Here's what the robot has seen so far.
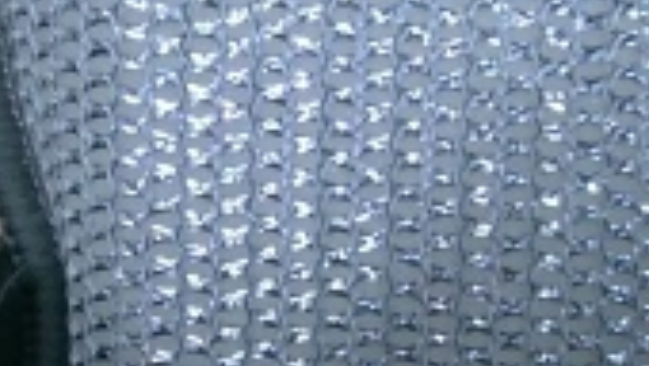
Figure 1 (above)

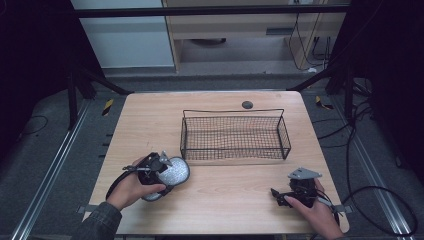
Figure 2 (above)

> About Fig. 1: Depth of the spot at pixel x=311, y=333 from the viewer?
3.0in
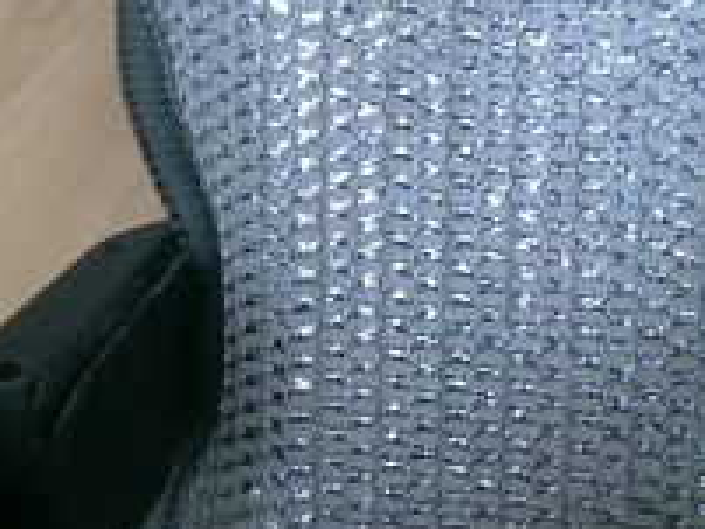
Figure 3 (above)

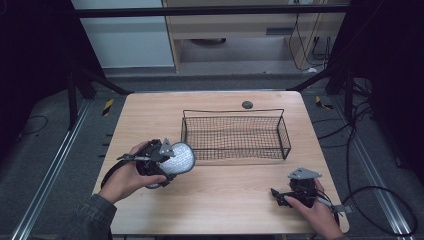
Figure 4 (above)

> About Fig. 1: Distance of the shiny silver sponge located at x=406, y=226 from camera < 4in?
Yep
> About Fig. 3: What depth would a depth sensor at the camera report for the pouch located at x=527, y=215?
3.0in
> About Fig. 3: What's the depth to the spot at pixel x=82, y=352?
2.7in
